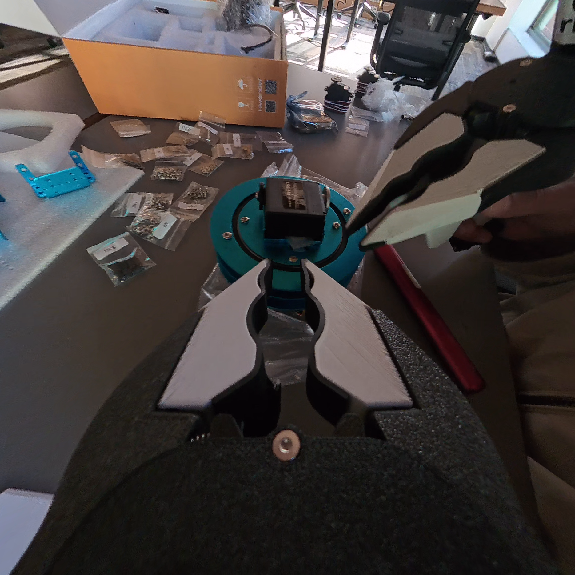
Looking at the black servo located at (293, 207) and the spot at pixel (468, 558), what sits nearer the lens is the spot at pixel (468, 558).
The distance of the black servo located at (293, 207) from the spot at pixel (468, 558) is about 15.8 cm.
Given the spot at pixel (354, 376) and the spot at pixel (479, 309), the farther one from the lens is the spot at pixel (479, 309).
The spot at pixel (343, 560) lies at roughly 3.8 cm from the camera.
The spot at pixel (534, 456) has a depth from the camera of 18.9 cm.
The image puts the spot at pixel (437, 379) at a depth of 6.9 cm.
From where the picture was taken, the spot at pixel (360, 407) is about 6.3 cm away.
